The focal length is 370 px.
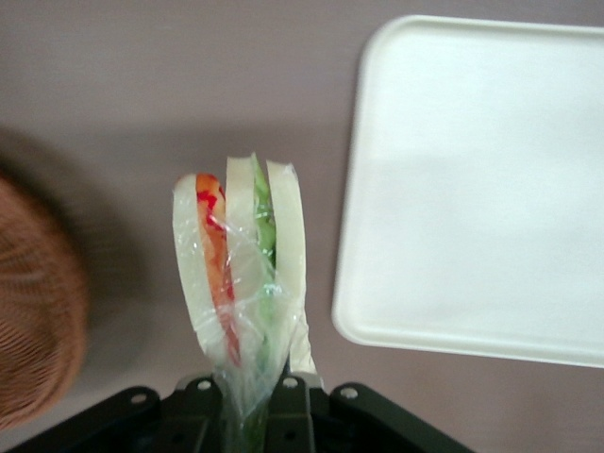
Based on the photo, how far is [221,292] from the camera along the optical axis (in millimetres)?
137

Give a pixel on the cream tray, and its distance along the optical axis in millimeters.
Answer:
(481, 190), 289 millimeters

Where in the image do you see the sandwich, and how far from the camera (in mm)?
[240, 275], 140 mm

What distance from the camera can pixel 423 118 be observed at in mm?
273

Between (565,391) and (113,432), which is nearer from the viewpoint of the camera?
(113,432)

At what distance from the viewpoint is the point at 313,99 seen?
0.905ft

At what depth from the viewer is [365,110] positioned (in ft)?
0.897

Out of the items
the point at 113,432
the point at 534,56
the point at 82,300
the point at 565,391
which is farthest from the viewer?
the point at 565,391

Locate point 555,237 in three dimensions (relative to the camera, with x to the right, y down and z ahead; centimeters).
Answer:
(20.6, 0.5, 29.8)

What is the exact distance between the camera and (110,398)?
4.21 inches

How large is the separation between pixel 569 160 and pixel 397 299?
173mm

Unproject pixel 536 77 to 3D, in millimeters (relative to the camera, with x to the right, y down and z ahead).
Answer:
(165, -109, 258)

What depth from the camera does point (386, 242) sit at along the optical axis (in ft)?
1.016

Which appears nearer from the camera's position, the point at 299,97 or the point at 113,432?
the point at 113,432

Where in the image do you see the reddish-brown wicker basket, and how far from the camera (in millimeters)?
(37, 310), 343 millimeters

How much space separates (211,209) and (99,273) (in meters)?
0.249

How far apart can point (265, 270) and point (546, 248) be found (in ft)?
0.883

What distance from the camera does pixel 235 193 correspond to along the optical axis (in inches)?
6.21

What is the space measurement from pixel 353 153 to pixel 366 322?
0.156m

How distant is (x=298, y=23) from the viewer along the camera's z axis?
10.16 inches
